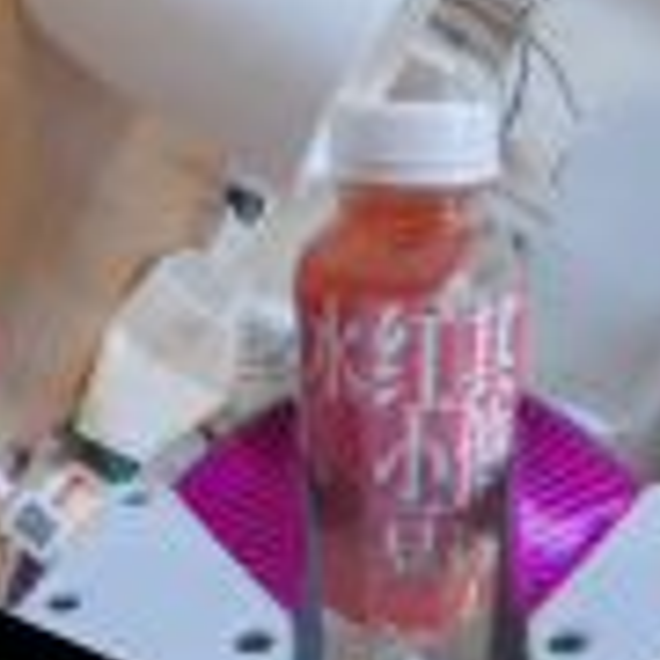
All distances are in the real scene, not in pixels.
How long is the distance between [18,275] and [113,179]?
62 mm

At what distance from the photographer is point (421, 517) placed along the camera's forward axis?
11.9 cm

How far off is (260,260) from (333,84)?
0.480 meters

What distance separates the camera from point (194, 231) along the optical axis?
1.409ft

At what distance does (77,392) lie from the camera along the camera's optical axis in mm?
399

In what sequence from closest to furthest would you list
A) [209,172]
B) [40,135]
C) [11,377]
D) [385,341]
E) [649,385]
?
[385,341]
[40,135]
[11,377]
[209,172]
[649,385]

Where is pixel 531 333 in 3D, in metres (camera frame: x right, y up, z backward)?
(0.185, -0.009, -0.579)

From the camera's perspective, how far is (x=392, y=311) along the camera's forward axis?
10.5cm

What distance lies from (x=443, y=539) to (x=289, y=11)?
0.342 feet

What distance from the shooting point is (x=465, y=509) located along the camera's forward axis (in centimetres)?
11.9

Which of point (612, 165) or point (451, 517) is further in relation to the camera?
point (612, 165)

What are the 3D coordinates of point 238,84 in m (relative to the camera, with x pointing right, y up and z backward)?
(-0.018, 0.046, -0.115)

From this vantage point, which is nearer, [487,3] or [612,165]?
[487,3]

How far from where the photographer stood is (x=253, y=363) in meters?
0.531

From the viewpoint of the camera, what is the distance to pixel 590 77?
20.04 inches

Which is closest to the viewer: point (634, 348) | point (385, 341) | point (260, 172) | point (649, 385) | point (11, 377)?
point (385, 341)

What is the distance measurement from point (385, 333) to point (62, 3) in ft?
0.340

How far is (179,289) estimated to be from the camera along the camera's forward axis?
1.218ft

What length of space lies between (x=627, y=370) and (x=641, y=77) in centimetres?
28.2

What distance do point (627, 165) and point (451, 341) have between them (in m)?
0.509

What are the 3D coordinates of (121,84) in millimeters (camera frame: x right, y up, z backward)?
(-50, 54, -137)

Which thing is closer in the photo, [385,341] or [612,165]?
[385,341]

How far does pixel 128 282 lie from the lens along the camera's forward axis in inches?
14.31
